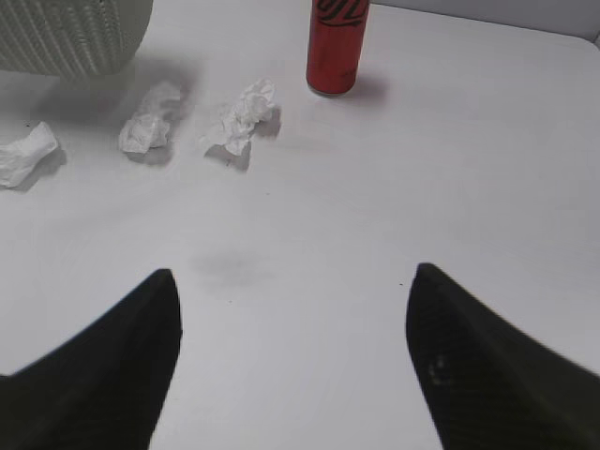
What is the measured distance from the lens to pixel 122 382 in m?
0.084

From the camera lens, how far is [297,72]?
50.8cm

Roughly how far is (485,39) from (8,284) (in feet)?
1.823

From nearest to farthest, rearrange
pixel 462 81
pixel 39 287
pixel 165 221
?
pixel 39 287 < pixel 165 221 < pixel 462 81

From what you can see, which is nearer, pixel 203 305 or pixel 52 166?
pixel 203 305

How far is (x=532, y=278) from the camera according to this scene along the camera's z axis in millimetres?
363

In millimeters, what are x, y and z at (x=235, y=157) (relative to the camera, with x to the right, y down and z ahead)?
(-62, -47, 426)

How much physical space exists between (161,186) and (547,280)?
1.070 feet

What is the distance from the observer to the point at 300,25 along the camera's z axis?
1.846ft

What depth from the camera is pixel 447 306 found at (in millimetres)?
97

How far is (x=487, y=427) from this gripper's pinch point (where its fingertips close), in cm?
5.4

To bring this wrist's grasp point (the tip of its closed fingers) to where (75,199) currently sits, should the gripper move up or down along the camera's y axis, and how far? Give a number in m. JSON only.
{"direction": "up", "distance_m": 0.033}

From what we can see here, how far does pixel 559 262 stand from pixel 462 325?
334 mm

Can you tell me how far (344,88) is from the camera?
483 millimetres

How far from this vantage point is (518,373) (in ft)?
0.241

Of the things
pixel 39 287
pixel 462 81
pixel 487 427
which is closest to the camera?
pixel 487 427

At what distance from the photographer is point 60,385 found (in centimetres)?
7.0

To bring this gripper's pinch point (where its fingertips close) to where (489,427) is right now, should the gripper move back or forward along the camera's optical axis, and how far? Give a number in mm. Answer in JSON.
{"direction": "back", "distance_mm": 42}

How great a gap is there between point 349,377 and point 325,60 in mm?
297

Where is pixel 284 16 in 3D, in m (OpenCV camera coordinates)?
(-0.022, -0.238, 0.574)

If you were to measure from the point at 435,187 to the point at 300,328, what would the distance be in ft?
0.601

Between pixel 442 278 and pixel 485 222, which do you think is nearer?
pixel 442 278

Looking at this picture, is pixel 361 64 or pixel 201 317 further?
pixel 361 64

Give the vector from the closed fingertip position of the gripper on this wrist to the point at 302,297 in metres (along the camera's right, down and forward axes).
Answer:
(0.001, 0.042, 0.222)

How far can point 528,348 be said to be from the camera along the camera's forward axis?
3.21 inches

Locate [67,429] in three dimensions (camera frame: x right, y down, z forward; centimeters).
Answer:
(-3.2, 3.0, 6.3)

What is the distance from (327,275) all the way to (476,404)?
0.894 feet
